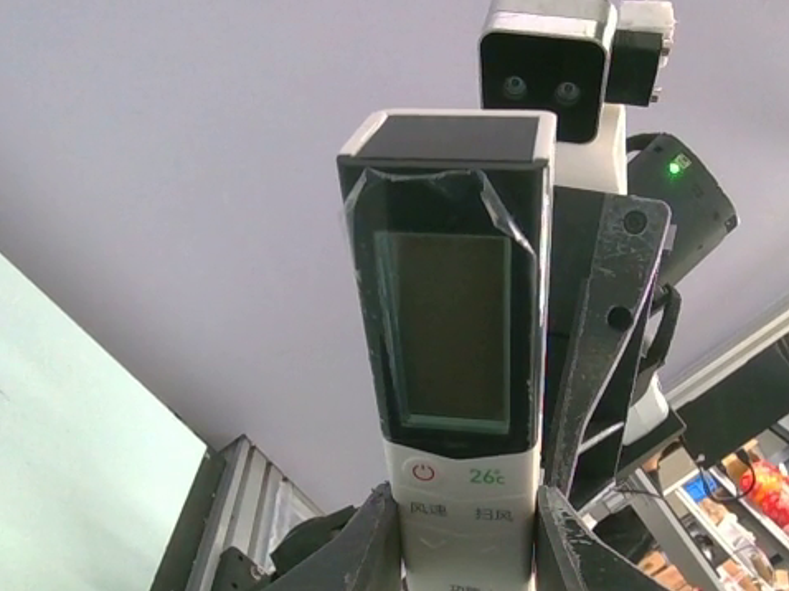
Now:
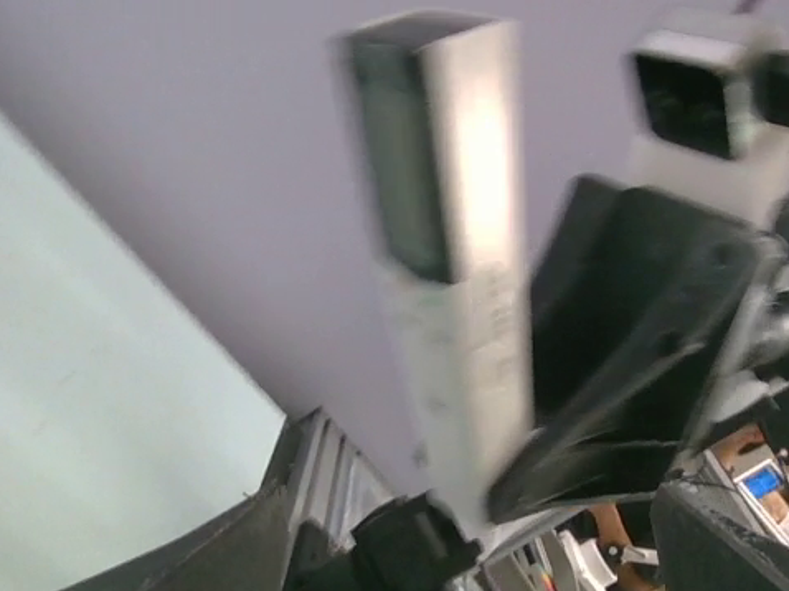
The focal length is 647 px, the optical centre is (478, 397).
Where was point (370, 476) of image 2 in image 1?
[297, 500]
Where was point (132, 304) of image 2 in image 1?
[39, 340]
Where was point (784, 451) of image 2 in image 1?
[702, 454]
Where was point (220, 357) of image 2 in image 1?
[135, 389]
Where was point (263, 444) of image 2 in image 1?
[182, 475]
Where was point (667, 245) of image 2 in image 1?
hidden
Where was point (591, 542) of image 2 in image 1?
hidden
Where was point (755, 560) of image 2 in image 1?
on the gripper
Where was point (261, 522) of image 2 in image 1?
on the gripper
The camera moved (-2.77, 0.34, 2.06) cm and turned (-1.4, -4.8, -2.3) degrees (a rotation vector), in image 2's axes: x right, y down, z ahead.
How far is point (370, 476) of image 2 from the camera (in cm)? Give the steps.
Match in image 1: (297, 500)
Lens distortion: small
Without the rotation = (297, 500) rotated by (1.4, 4.8, 2.3) degrees = (351, 476)
Disparity in x = 351 − 370 = -19 px
Pixels from centre = 351 − 478 = -127 px
Depth = (focal length × move right − pixels from centre × move ahead) ÷ disparity = (647 × (-2.77) − (-127) × 2.06) ÷ (-19) = (-1792.19 − (-261.62)) ÷ (-19) = -1530.57 ÷ (-19) = 80.6 cm
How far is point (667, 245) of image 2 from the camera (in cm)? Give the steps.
Match in image 1: hidden, so can't triangulate
Depth by eye ≈ 23.5 cm
